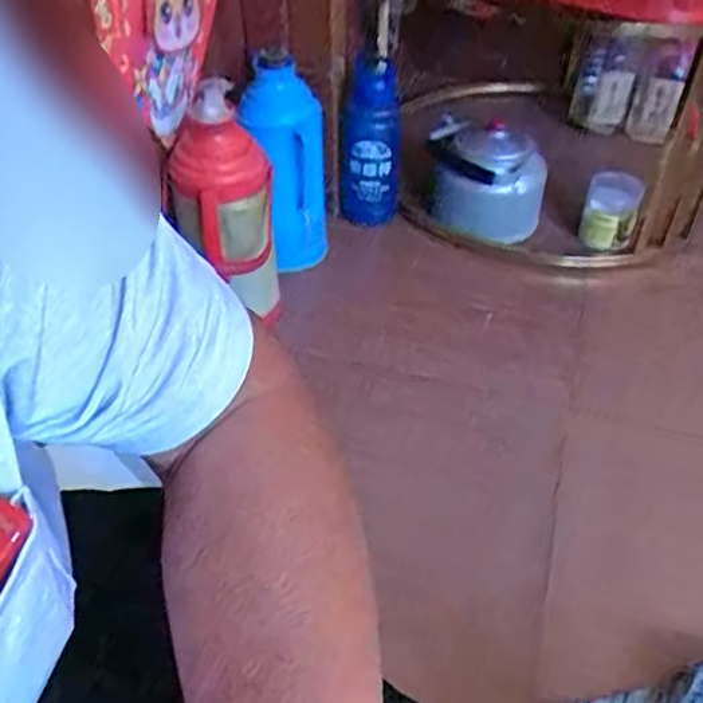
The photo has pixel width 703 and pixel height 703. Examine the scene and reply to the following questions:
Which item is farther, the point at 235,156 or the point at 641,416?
the point at 641,416

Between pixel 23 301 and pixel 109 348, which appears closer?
pixel 23 301

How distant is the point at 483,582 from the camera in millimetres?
1135

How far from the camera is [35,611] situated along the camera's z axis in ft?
0.786

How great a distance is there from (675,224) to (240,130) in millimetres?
1137

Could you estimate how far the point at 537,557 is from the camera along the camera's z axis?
3.590 ft

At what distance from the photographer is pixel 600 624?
1.001 m

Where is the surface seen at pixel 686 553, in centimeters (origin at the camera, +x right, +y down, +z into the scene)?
(44.7, 26.9, 100.4)

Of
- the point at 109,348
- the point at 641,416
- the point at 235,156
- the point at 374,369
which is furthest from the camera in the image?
the point at 374,369

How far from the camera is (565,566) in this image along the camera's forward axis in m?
1.056

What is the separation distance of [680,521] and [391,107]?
77.6 centimetres

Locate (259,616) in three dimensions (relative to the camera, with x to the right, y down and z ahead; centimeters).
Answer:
(-3.3, 9.4, 26.7)

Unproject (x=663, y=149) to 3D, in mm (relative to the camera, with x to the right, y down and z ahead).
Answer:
(618, -400, 1490)

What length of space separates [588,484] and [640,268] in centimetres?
46.4

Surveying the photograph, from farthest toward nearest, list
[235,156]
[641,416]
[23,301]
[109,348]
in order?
[641,416]
[235,156]
[109,348]
[23,301]

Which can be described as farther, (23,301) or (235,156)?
(235,156)

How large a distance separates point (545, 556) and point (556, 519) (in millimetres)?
54

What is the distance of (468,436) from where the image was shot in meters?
1.204

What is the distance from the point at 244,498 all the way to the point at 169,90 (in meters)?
0.899

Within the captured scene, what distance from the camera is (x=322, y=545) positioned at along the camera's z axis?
286mm

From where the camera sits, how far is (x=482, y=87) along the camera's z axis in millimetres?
1708

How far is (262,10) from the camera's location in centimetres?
118.5

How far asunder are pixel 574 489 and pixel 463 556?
0.198m
